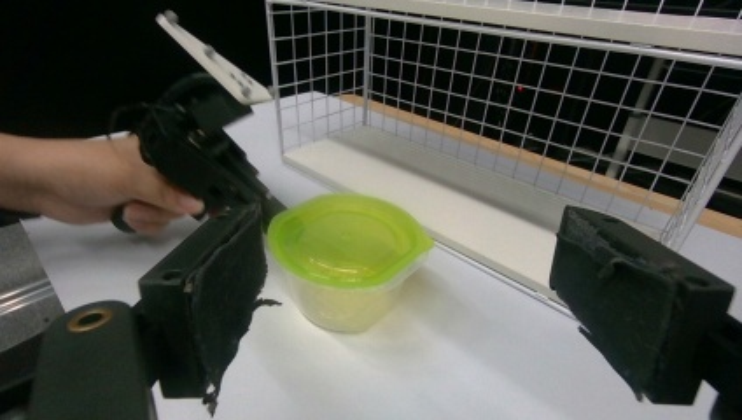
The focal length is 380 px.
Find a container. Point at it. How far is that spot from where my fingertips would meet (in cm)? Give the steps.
Where the fingertips would meet: pixel (400, 231), depth ≈ 11.2 cm
Container: pixel (349, 244), depth ≈ 26.6 cm
Forward = object depth - fingertip depth = 26.6 - 11.2 = 15.4 cm
Right of the fingertips ≈ -2.4 cm
Down from the fingertips ≈ 1.8 cm
Total distance = √(forward² + right² + down²) = √(15.4² + (-2.4)² + 1.8²) = 15.7 cm
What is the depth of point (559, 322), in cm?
28.4
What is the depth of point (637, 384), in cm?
6.9
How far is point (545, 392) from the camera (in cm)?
23.5
